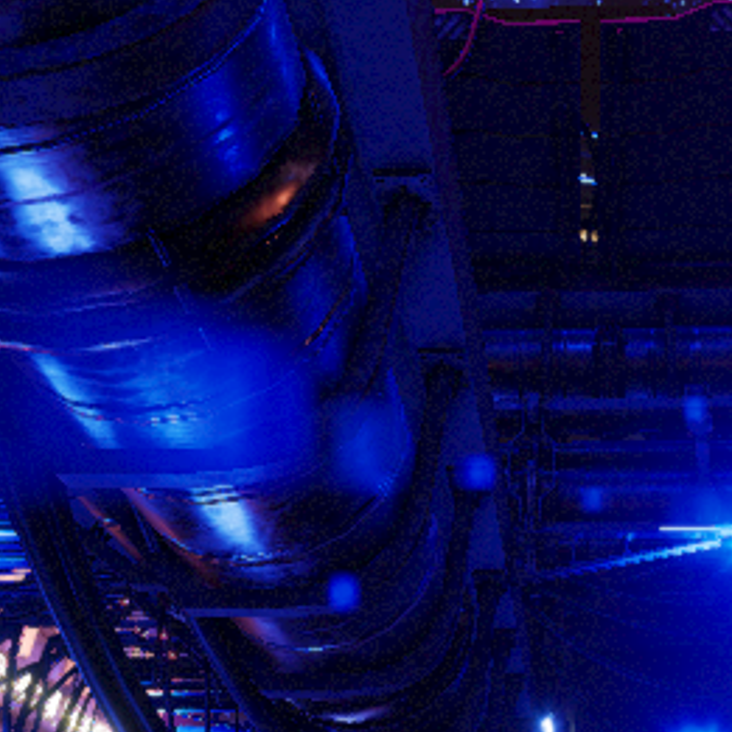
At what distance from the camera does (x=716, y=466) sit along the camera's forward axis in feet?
43.9

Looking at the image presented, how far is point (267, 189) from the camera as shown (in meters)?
3.72

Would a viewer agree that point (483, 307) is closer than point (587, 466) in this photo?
No

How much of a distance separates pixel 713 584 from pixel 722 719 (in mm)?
12123

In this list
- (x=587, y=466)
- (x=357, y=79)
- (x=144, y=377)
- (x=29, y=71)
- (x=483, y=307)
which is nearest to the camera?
(x=29, y=71)

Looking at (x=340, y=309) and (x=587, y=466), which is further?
(x=587, y=466)

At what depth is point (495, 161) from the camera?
13.7m

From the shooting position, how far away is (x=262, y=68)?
3.59 metres

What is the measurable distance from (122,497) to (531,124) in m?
9.01

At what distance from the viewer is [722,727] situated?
22.2 meters

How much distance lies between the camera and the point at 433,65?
522 centimetres

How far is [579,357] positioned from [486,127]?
373 cm

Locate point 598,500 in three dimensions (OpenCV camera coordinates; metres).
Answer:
(3.41, 1.96, 12.53)

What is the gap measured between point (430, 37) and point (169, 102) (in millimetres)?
2276

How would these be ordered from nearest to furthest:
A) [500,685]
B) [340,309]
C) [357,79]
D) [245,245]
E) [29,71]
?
[29,71] → [245,245] → [340,309] → [357,79] → [500,685]

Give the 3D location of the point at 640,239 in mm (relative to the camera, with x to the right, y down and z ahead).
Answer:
(4468, -2007, 14215)

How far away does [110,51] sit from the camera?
9.32 ft

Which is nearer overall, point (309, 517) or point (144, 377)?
point (144, 377)

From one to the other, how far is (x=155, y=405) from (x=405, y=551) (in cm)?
198

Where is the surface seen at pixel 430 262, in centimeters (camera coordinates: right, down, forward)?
(45, -62, 576)

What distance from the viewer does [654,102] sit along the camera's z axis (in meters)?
12.5

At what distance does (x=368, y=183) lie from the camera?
543 centimetres

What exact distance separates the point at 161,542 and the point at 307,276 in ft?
8.19
